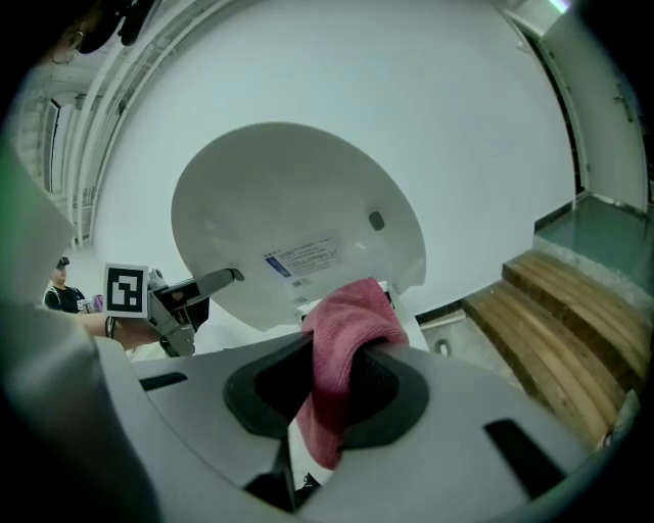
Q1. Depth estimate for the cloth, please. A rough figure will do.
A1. 80 millimetres

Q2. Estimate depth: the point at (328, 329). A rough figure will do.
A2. 91 millimetres

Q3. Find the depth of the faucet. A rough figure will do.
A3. The camera can't see the faucet from here.

